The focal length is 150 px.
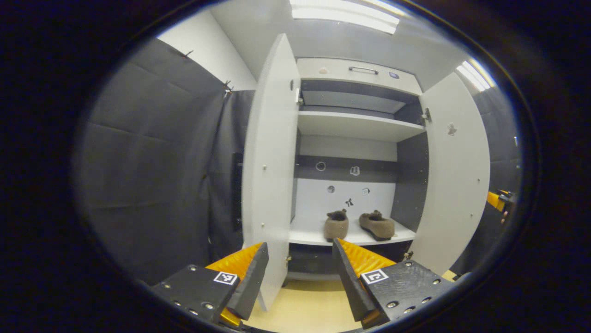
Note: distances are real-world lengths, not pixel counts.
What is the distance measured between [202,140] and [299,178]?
0.771 m

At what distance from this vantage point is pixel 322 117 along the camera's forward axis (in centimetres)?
48.8

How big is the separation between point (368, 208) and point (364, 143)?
0.379 m

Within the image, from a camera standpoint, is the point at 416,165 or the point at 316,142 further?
the point at 316,142

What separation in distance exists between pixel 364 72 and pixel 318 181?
616 millimetres

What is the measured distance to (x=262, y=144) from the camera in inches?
8.31

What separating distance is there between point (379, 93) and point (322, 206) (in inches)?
25.85

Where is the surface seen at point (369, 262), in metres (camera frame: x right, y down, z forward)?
(0.057, 0.084, 0.083)

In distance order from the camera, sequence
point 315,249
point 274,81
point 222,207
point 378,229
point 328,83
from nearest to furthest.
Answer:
1. point 274,81
2. point 378,229
3. point 328,83
4. point 315,249
5. point 222,207

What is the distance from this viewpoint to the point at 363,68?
44.3 centimetres

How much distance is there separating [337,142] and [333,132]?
0.270ft

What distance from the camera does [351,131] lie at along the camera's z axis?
59.2 cm

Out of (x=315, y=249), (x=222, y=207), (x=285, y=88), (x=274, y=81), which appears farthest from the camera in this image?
(x=222, y=207)

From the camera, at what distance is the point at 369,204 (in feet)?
2.197

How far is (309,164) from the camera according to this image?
0.716 meters

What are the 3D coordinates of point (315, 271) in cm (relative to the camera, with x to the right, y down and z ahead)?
(7.3, 44.4, 43.0)

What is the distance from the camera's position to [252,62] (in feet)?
5.756

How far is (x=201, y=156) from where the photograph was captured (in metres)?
0.889

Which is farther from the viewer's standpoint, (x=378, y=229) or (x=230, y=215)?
(x=230, y=215)

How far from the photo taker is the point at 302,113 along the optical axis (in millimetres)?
479

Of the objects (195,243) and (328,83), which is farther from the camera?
(195,243)

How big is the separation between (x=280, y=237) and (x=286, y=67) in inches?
18.90

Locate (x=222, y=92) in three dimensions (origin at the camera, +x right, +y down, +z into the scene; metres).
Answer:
(-0.683, -0.796, 1.070)
